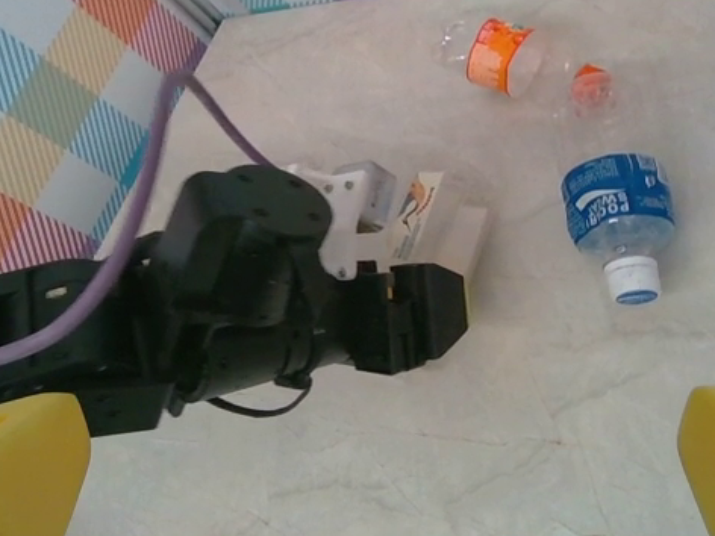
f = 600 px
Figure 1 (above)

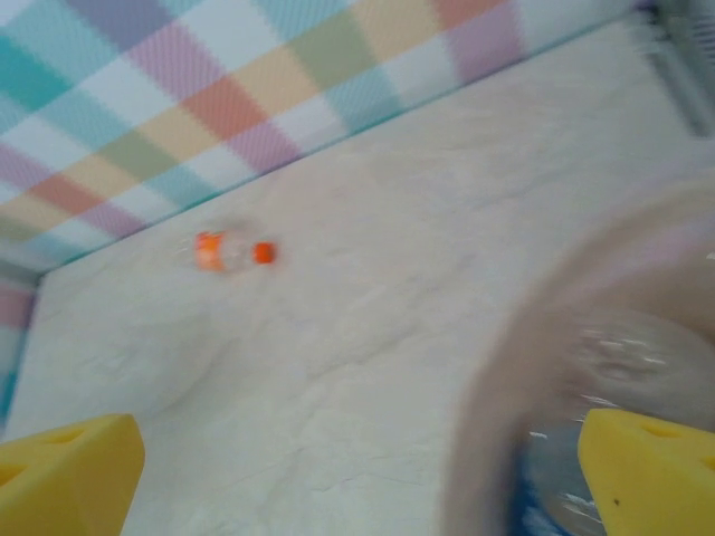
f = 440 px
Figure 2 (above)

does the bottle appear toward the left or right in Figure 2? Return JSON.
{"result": "left"}

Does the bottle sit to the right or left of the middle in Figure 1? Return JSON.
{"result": "right"}

